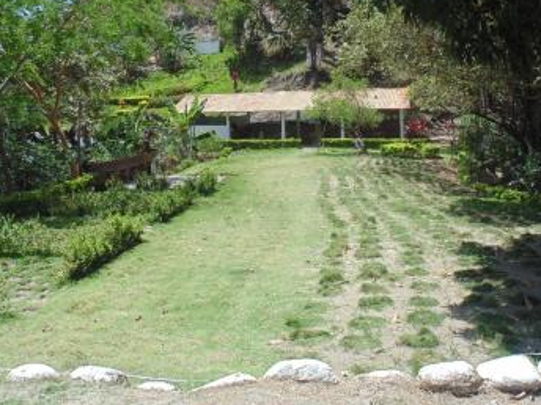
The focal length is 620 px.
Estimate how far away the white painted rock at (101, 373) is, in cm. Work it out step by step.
Edge pixels: (70, 372), (125, 376)
Actual span ≈ 38.8 cm
Span in the image = √((125 - 70)² + (376 - 372)²) = 55 px
Depth = focal length × actual span / span in the image = 620 × 38.8 / 55 = 437.4 cm
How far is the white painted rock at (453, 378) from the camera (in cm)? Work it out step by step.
Edge pixels: (417, 378), (480, 378)
Actual span ≈ 40.3 cm
Span in the image = 480 - 417 = 63 px
Depth = focal length × actual span / span in the image = 620 × 40.3 / 63 = 396.6 cm
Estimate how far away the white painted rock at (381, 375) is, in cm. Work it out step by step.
Edge pixels: (358, 375), (410, 375)
Actual span ≈ 34.2 cm
Span in the image = 410 - 358 = 52 px
Depth = focal length × actual span / span in the image = 620 × 34.2 / 52 = 407.8 cm
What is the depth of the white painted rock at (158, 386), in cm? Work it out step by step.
Edge pixels: (136, 386), (176, 388)
Actual span ≈ 26.6 cm
Span in the image = √((176 - 136)² + (388 - 386)²) = 40 px
Depth = focal length × actual span / span in the image = 620 × 26.6 / 40 = 412.3 cm
